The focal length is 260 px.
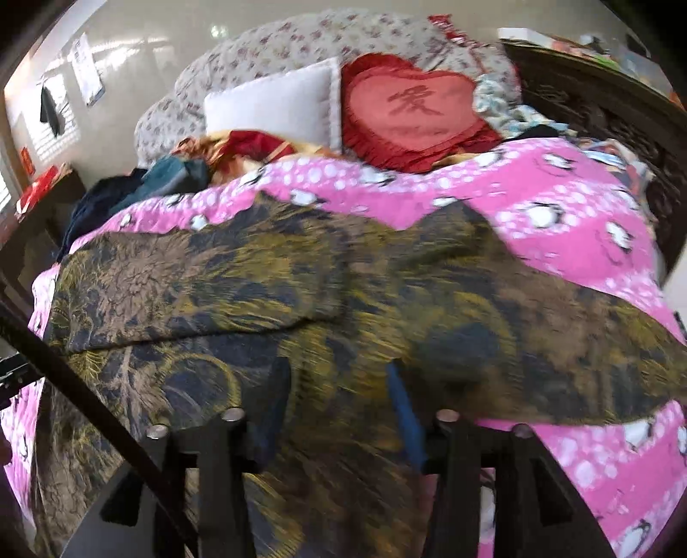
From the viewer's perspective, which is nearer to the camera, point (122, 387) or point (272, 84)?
point (122, 387)

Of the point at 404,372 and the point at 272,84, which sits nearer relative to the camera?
the point at 404,372

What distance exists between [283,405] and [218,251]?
5.64 inches

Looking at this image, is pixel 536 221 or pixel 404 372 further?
pixel 536 221

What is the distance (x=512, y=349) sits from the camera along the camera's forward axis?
11.8 centimetres

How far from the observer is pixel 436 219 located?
0.175 metres

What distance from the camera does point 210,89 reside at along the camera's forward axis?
1.789 feet

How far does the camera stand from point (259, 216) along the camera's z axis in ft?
0.872

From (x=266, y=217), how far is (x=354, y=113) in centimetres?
46.6

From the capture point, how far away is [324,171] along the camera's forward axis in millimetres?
331

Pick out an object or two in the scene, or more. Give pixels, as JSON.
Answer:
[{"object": "floral headboard", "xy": [279, 47]}]

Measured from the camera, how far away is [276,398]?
0.087m

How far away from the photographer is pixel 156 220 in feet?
1.198

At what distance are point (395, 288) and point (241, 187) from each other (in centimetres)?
31.7

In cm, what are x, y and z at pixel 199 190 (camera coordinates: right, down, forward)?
(-32.9, -24.9, 52.3)

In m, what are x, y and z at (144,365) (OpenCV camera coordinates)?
(-0.143, 0.052, 0.151)

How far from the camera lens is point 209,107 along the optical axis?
21.58 inches

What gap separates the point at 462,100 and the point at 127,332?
69.6 cm
